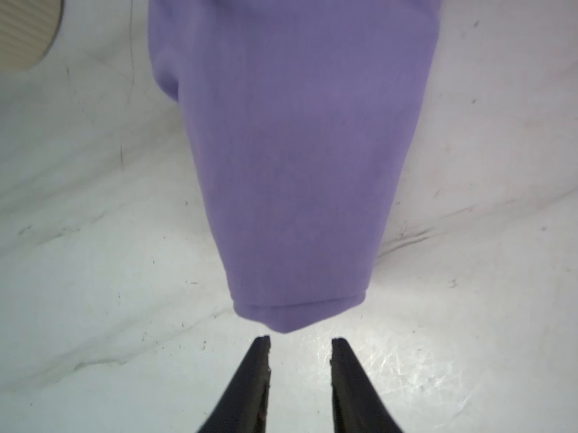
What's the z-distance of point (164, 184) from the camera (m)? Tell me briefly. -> In this image, the depth of point (164, 184) is roughly 0.168 m.
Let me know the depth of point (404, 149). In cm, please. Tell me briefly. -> Point (404, 149) lies at roughly 12.2 cm from the camera.
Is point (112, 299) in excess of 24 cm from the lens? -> No.
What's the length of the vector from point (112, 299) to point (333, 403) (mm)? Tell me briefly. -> As the crow flies, point (112, 299) to point (333, 403) is 171 mm.
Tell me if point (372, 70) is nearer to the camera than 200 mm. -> Yes.
